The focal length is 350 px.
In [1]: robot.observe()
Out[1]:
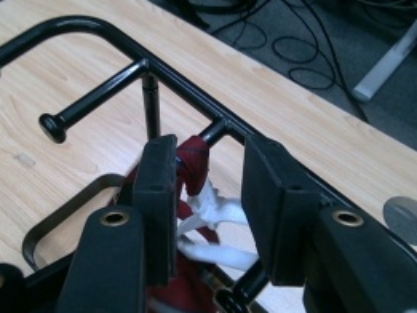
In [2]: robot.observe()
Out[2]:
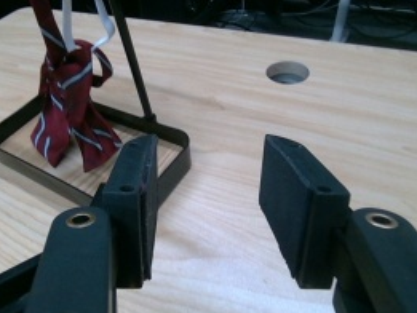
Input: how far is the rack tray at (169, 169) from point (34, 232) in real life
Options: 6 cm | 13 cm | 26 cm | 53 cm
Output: 13 cm
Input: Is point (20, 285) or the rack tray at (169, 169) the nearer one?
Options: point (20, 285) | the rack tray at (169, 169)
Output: point (20, 285)
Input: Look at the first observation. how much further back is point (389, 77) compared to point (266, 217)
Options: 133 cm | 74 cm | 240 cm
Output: 133 cm
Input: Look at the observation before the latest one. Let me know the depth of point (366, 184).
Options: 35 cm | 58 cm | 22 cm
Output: 35 cm
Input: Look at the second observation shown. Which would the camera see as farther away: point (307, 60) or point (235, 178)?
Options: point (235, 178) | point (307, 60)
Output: point (307, 60)
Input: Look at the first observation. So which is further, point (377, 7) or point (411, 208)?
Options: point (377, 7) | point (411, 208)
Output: point (377, 7)
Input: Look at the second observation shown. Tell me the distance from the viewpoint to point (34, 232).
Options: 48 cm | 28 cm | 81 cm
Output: 28 cm
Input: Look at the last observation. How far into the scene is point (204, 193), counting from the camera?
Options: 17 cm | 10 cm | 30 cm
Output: 30 cm
